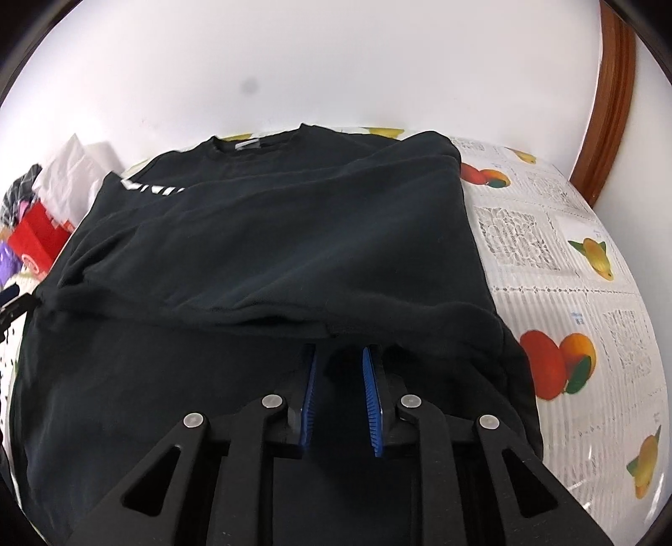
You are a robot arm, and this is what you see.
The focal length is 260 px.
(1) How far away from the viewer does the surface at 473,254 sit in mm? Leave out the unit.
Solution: 152
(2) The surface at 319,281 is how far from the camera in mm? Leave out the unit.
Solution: 130
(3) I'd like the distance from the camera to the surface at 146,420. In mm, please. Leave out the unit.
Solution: 103
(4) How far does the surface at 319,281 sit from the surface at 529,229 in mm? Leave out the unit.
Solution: 231
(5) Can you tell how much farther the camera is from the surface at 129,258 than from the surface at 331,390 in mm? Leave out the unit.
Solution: 52
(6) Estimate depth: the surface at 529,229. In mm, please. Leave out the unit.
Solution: 214
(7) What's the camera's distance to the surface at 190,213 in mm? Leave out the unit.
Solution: 193
